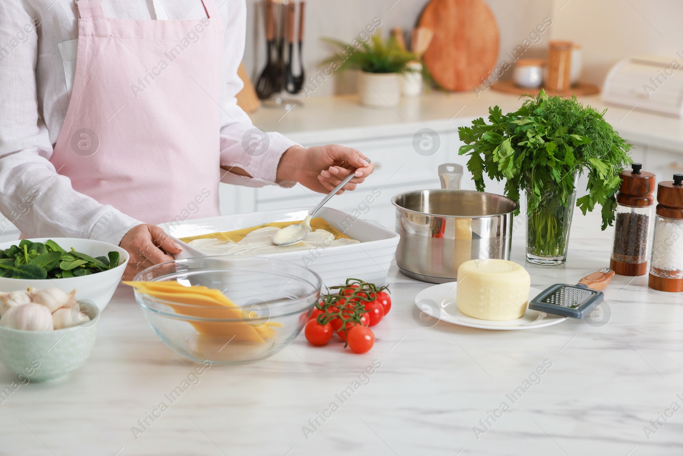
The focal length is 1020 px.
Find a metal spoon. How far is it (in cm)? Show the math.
Position in the image: (306, 224)
Edge pixels: (276, 245), (369, 160)
Span in the image = sqrt((369 - 276)**2 + (245 - 160)**2) = 126 px
True span ~ 17.9 cm
Depth = focal length * true span / span in the image = 1020 * 17.9 / 126 = 144.9 cm
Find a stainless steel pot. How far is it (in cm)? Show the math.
Position in the image: (450, 230)
Edge pixels: (398, 243), (512, 215)
Span in the image = sqrt((512 - 398)**2 + (243 - 215)**2) = 117 px
True span ~ 16.6 cm
Depth = focal length * true span / span in the image = 1020 * 16.6 / 117 = 144.7 cm
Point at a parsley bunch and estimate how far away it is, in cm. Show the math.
Position in the image: (548, 153)
Edge pixels: (459, 135), (625, 167)
Span in the image = sqrt((625 - 459)**2 + (167 - 135)**2) = 169 px
True span ~ 24.5 cm
Depth = focal length * true span / span in the image = 1020 * 24.5 / 169 = 147.9 cm
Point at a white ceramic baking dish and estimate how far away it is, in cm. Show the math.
Position in the image: (317, 260)
Edge pixels: (161, 223), (392, 256)
Span in the image = sqrt((392 - 161)**2 + (256 - 223)**2) = 233 px
True span ~ 32.0 cm
Depth = focal length * true span / span in the image = 1020 * 32.0 / 233 = 140.1 cm
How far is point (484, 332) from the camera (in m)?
1.32
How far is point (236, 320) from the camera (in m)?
1.16
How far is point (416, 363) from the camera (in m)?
1.24
